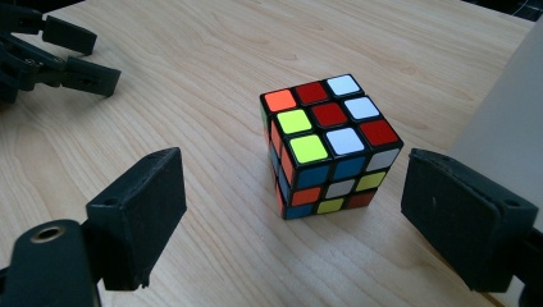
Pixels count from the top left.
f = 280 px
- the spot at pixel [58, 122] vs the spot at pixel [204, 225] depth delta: 59 millimetres
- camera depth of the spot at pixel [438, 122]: 216 millimetres
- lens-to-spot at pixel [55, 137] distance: 215 millimetres
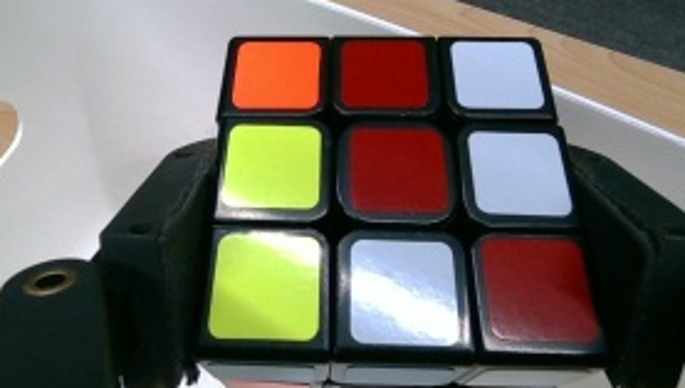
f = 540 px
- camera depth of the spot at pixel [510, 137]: 93 millimetres
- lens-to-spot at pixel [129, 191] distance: 259 millimetres
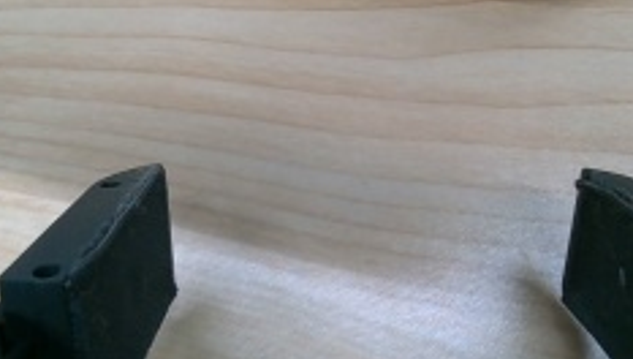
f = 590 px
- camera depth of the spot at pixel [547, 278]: 109 millimetres
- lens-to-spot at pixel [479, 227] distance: 115 millimetres
